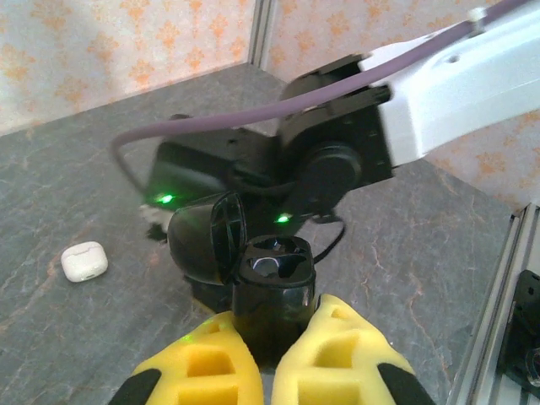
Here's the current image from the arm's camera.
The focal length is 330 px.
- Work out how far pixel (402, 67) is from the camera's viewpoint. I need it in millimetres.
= 184
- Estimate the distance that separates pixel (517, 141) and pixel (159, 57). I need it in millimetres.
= 727
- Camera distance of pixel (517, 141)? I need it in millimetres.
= 629
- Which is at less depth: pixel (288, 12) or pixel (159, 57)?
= pixel (159, 57)
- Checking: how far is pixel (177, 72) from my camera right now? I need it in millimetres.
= 742
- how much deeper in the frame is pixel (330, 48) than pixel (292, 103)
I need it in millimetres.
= 589
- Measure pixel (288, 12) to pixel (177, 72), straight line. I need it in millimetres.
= 309
